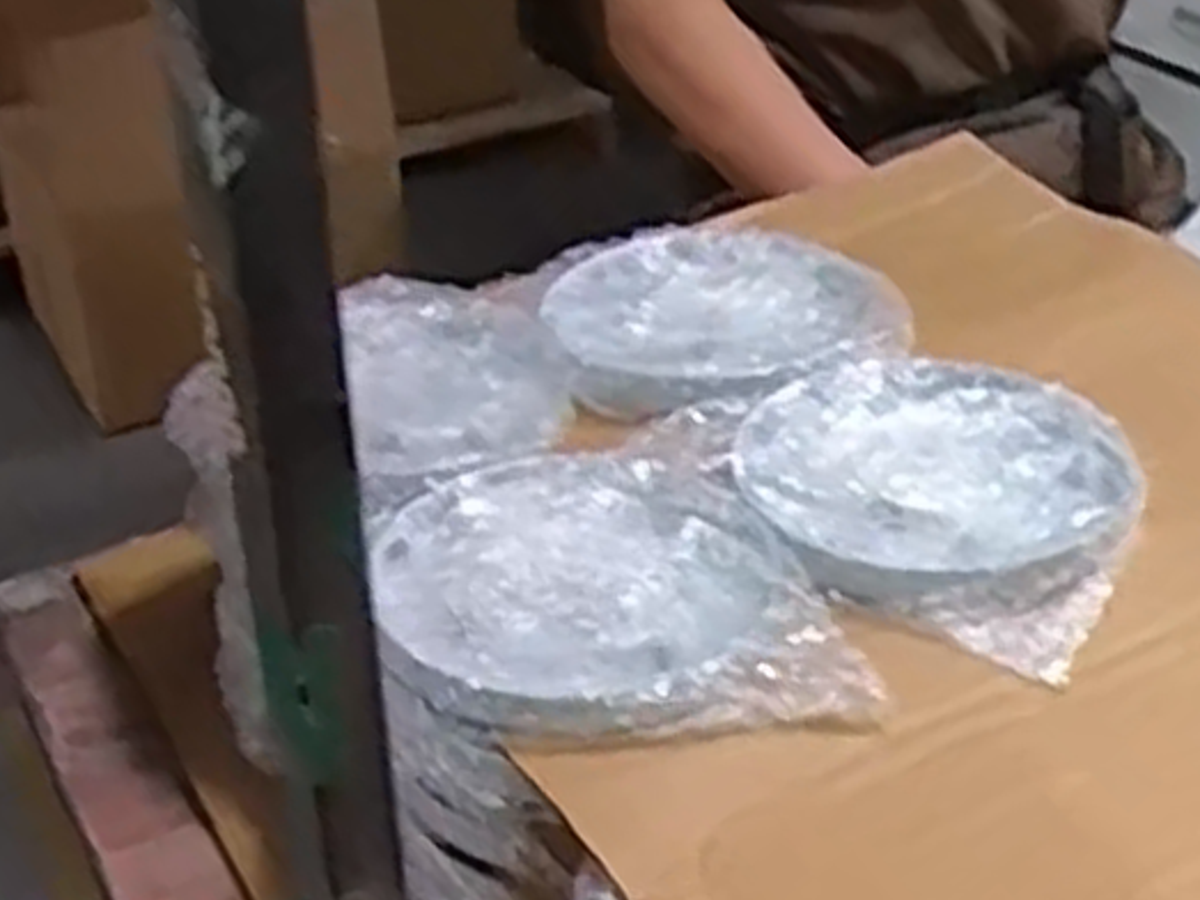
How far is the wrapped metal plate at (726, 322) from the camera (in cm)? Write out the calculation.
Edge pixels: (555, 344), (884, 275)
True span ≈ 14.0 cm
Span in pixels = √((884 − 555)² + (344 − 275)²) = 336 px
Focal length ≈ 1770 px
Distance = focal length × true span / span in pixels = 1770 × 14.0 / 336 = 73.8 cm
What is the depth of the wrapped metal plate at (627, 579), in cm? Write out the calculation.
Edge pixels: (377, 624), (829, 605)
True span ≈ 15.1 cm
Span in pixels = √((829 − 377)² + (624 − 605)²) = 452 px
Distance = focal length × true span / span in pixels = 1770 × 15.1 / 452 = 59.1 cm
